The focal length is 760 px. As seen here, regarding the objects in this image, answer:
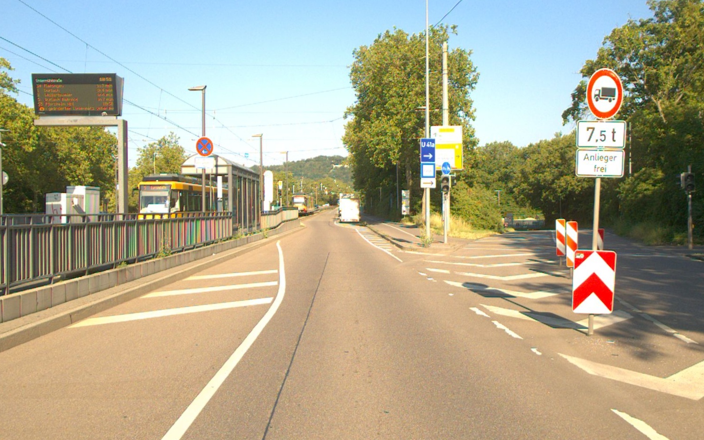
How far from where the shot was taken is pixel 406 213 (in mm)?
74176

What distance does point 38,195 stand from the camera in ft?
227

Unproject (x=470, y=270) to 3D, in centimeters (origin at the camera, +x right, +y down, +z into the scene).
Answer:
(336, 136, 2148)

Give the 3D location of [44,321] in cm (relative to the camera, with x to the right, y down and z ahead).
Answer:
(-402, 127, 1000)

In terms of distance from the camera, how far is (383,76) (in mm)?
61075

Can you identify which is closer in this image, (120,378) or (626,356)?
(120,378)

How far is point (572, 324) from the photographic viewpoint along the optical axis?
442 inches

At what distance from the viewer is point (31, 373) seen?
7.59 m

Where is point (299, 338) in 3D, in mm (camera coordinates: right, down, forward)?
(-672, 1441, 9788)

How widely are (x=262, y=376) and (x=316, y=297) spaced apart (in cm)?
720

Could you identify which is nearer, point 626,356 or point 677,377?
point 677,377

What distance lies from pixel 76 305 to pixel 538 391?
7.41 meters

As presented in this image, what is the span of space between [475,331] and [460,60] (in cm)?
5252

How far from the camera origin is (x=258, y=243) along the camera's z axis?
3341 centimetres

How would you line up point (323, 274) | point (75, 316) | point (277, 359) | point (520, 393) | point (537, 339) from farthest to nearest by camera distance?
point (323, 274), point (75, 316), point (537, 339), point (277, 359), point (520, 393)

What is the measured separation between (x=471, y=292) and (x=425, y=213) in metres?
47.9

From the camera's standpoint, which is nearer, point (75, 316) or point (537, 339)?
point (537, 339)

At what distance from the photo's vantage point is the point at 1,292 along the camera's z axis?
921 cm

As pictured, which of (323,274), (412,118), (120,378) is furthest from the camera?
(412,118)

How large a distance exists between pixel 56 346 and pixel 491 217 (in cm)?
7016

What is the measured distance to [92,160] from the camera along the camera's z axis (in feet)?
257

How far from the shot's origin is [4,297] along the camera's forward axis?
9909mm

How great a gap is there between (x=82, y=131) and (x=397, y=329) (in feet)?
26.1
